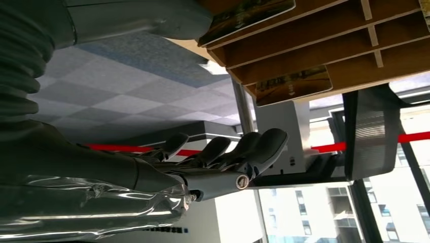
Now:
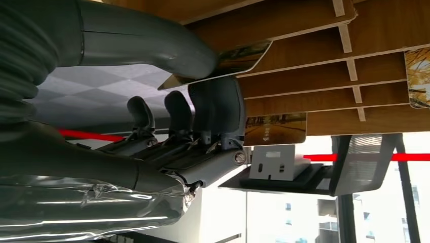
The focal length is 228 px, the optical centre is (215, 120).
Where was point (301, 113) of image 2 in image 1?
[320, 66]
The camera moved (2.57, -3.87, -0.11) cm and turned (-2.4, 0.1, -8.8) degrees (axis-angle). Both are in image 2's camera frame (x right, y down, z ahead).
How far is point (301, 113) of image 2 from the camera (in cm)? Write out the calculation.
In image 1: (320, 66)
Lens distortion: small
Corrected for the turn = (320, 66) rotated by (2.4, -0.1, 8.8) degrees = (328, 73)
Parallax in y = 73 − 113 = -40 px
Pixels from centre = 73 − 120 = -47 px
Depth = (focal length × move down − pixels from centre × move ahead) ÷ parallax = (228 × (-3.87) − (-47) × (-0.11)) ÷ (-40) = (-882.36 − 5.17) ÷ (-40) = -887.53 ÷ (-40) = 22.2 cm
